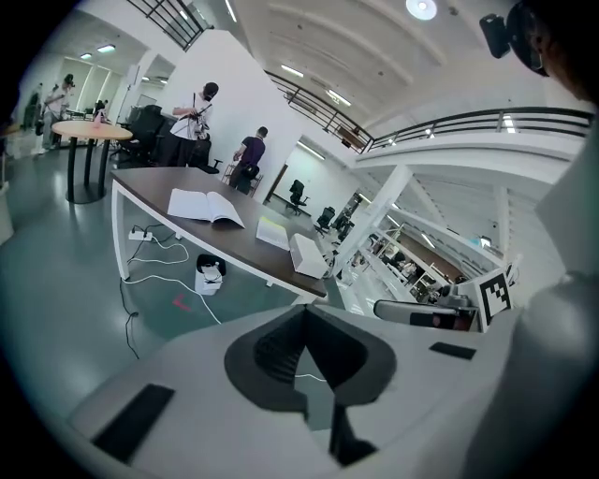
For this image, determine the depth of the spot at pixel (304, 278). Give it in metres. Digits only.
0.637
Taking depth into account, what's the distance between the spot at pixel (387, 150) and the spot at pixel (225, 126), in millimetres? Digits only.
3588
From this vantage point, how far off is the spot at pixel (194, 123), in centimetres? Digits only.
127.9
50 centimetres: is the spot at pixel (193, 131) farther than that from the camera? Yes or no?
yes
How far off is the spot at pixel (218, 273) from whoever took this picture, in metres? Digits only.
0.963
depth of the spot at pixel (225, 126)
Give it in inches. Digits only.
92.7
